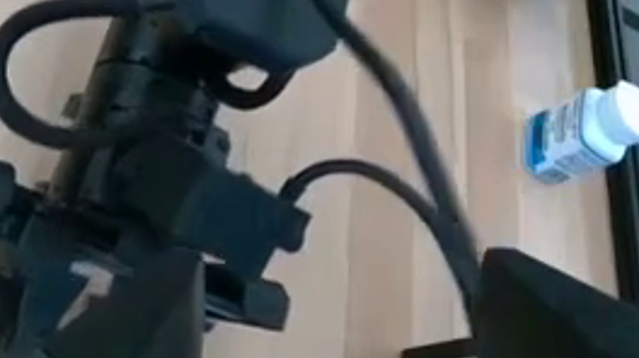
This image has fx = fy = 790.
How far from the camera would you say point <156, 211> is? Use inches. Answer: It's 10.7 inches away.
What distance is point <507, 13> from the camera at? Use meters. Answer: It's about 0.635 meters away.
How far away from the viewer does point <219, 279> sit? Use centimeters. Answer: Approximately 32.9 centimeters.
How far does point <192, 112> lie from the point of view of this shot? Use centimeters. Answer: I'd say 31.2 centimeters.
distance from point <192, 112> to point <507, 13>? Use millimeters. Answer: My estimate is 395 millimeters.
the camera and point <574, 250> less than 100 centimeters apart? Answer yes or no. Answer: Yes.
